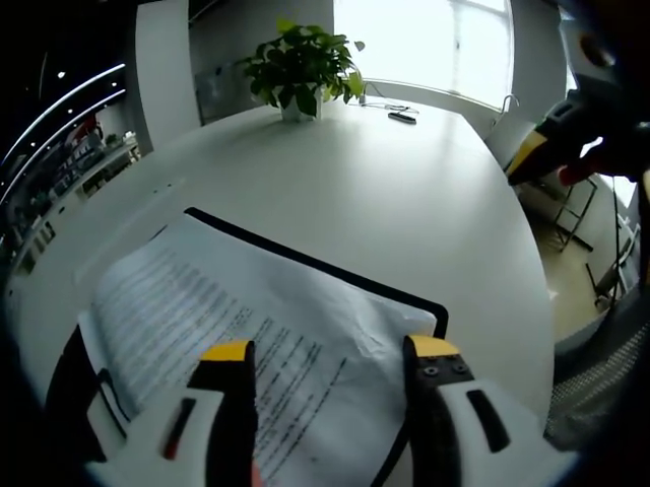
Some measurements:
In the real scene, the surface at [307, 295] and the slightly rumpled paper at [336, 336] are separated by 3.6 centimetres, point to point.
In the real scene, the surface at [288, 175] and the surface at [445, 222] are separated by 21.9 centimetres, point to point.
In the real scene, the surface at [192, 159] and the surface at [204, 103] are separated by 312.2 centimetres, point to point.
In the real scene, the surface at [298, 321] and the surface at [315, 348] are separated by 2.2 centimetres, point to point.
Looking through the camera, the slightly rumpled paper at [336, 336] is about 11.9 centimetres away.
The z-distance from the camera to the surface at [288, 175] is 29.7 centimetres.
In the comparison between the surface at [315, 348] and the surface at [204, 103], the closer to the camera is the surface at [315, 348].
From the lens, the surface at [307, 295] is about 14.2 centimetres away.
